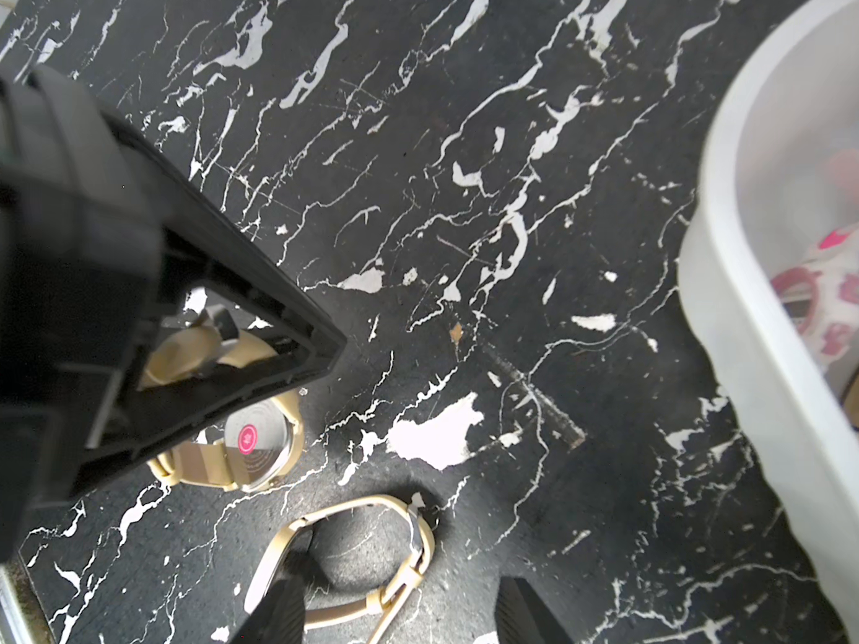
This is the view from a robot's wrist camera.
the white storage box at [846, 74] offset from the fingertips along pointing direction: 6.7 centimetres
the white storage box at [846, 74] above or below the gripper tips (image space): above
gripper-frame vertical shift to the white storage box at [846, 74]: up by 10.2 centimetres
